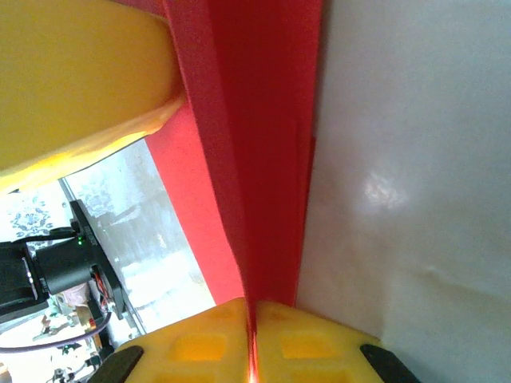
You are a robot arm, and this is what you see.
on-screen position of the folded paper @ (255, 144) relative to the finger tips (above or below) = above
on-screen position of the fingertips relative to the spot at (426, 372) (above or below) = above
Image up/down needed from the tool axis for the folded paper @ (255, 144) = up
